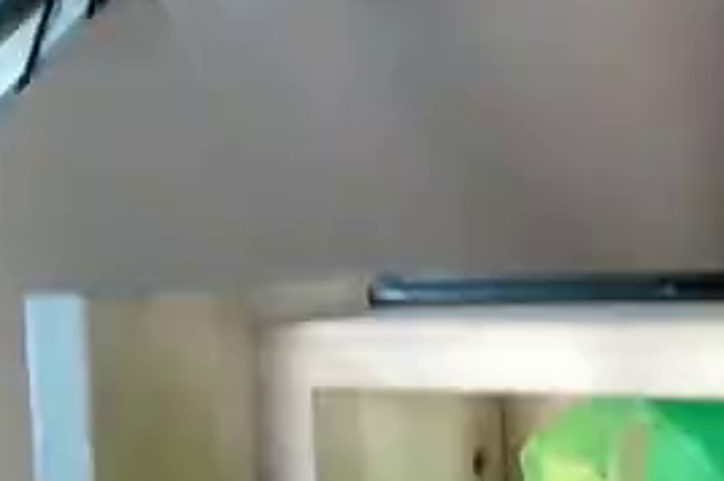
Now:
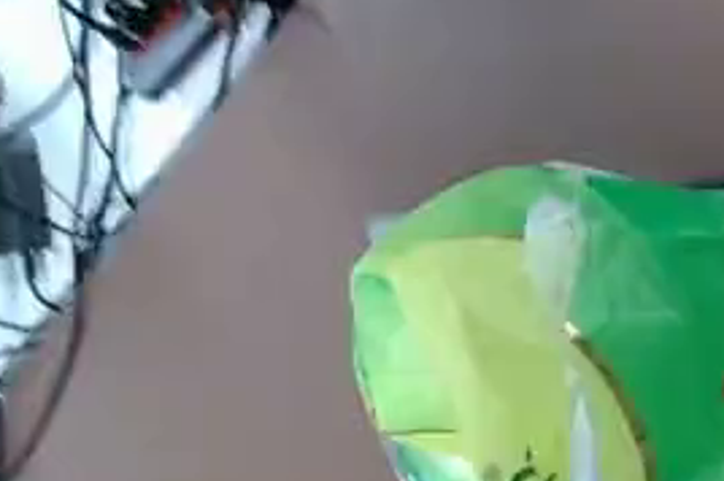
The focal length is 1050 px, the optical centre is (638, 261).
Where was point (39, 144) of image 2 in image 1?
out of view
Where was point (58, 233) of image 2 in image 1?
out of view
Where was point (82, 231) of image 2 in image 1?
out of view
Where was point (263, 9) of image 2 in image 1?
out of view
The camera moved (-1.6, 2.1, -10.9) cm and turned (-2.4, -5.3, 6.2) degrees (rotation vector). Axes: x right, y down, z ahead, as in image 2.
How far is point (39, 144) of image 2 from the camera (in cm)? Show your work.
Same point in image 1: out of view, so can't triangulate
Depth ≈ 85.9 cm
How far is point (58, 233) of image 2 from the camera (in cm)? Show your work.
Same point in image 1: out of view, so can't triangulate
Depth ≈ 86.2 cm
